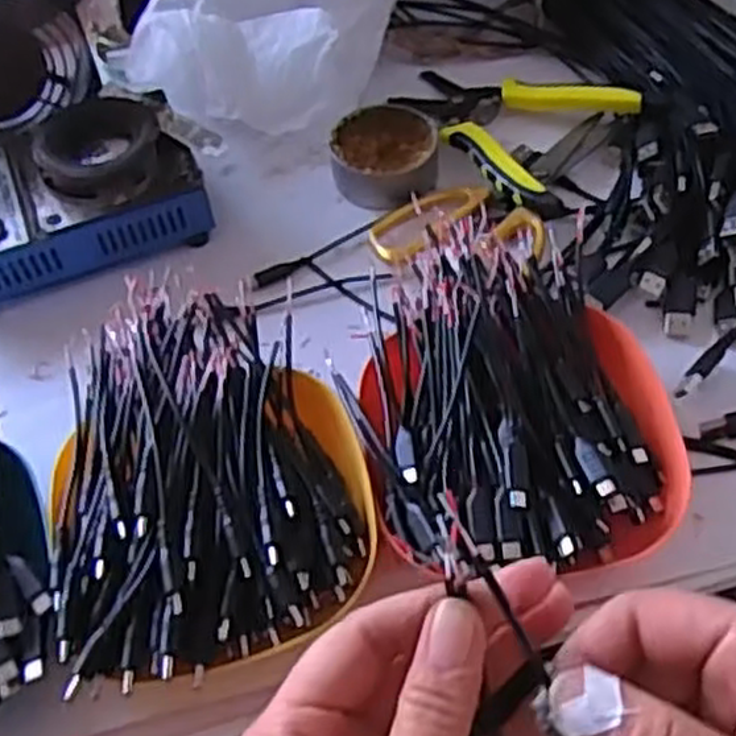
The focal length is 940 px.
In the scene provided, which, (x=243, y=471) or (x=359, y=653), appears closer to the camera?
(x=359, y=653)

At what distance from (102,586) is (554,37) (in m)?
0.44

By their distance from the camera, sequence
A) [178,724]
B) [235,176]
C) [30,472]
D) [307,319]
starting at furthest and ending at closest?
[235,176]
[307,319]
[30,472]
[178,724]

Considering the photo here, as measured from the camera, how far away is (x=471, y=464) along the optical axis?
0.40 metres

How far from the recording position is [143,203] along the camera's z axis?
1.690ft

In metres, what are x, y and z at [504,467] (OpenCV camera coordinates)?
(0.057, 0.042, 0.394)

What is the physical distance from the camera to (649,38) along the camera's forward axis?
585 millimetres

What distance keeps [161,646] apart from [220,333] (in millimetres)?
152

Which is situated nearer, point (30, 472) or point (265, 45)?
point (30, 472)

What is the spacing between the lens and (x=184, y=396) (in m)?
0.42

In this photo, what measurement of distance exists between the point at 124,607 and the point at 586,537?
0.19 metres

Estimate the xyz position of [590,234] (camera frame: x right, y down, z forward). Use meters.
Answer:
(0.123, -0.074, 0.515)

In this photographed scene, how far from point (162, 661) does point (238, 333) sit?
157 millimetres

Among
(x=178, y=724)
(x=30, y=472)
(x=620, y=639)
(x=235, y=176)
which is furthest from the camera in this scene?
(x=235, y=176)

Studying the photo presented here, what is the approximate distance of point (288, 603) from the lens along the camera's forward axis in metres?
0.37

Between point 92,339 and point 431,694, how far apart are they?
11.00 inches

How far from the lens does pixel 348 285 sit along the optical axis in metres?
0.52

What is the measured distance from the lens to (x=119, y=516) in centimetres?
39.3

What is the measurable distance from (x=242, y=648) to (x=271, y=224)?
261 millimetres

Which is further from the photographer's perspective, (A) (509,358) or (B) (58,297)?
(B) (58,297)

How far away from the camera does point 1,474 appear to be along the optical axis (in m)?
0.42

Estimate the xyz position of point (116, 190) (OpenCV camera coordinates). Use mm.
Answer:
(-138, -98, 521)

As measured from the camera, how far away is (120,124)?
20.69 inches
